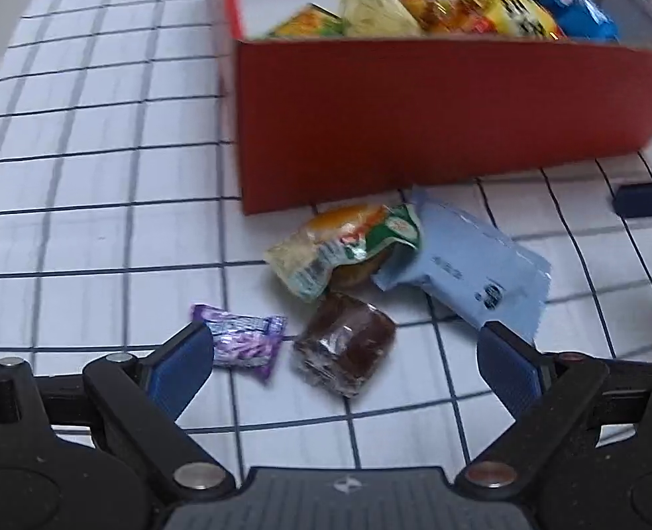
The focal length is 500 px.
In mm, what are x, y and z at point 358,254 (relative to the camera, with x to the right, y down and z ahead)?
(13, -4, 202)

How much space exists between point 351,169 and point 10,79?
9.91 inches

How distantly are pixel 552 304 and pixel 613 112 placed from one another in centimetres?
11.5

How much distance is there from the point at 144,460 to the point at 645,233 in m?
0.308

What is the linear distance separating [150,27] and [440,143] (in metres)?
0.230

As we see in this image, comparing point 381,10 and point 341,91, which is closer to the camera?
point 341,91

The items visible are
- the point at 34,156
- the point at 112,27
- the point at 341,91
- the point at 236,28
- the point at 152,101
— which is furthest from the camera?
the point at 112,27

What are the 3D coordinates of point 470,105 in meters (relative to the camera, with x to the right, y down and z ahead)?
(0.064, -0.070, 0.205)

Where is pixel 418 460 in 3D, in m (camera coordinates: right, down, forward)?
(0.039, 0.085, 0.200)

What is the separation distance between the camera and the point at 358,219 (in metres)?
0.210

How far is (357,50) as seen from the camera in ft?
0.531

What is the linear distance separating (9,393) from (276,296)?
0.501 ft

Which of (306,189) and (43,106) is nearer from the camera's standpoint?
(306,189)

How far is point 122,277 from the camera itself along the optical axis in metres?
0.225

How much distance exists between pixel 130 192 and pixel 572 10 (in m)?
0.303

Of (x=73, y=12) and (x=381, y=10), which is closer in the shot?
(x=381, y=10)

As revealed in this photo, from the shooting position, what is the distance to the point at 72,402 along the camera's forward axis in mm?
90

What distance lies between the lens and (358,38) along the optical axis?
0.517 feet

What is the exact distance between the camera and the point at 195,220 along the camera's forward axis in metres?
0.244

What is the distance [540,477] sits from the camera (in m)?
0.063

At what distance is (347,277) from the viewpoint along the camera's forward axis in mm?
213

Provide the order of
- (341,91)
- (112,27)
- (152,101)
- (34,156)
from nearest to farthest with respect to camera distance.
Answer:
(341,91), (34,156), (152,101), (112,27)

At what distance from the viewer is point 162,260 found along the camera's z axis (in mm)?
232
